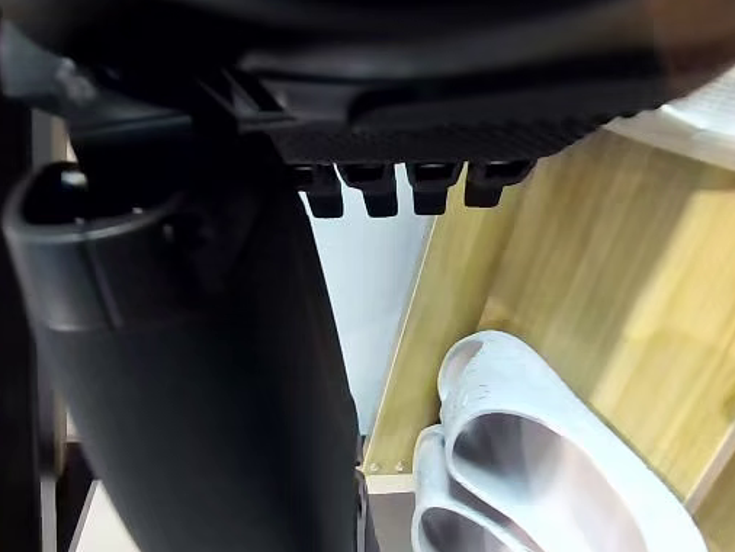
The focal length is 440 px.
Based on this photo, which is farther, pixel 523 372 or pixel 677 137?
pixel 523 372

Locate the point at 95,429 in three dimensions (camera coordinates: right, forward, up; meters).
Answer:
(-0.039, 0.063, -0.022)

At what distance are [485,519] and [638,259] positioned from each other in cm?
17.8

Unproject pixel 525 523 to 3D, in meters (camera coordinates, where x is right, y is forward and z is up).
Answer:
(0.087, 0.235, -0.136)

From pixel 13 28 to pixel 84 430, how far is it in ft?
0.173

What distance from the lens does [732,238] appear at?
0.649 feet

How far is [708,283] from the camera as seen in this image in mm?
207

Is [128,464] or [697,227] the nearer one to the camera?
[128,464]

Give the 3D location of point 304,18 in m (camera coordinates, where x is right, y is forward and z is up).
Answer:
(-0.006, 0.045, 0.027)

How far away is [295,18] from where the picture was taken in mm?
45

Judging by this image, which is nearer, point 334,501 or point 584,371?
point 334,501

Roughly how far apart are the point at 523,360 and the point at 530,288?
0.185 ft

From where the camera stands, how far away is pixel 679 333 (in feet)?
0.712

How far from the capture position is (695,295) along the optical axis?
0.212 metres

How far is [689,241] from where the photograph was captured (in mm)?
218

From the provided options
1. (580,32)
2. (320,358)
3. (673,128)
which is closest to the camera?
(580,32)

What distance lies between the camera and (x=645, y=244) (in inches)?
9.49

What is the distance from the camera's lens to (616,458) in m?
0.226

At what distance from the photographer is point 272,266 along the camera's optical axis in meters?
0.062

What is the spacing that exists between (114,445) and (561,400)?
0.849ft

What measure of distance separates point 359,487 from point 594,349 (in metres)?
0.229

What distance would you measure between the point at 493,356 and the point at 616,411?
0.088 metres

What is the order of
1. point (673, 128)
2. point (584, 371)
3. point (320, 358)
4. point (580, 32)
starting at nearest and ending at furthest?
1. point (580, 32)
2. point (320, 358)
3. point (673, 128)
4. point (584, 371)
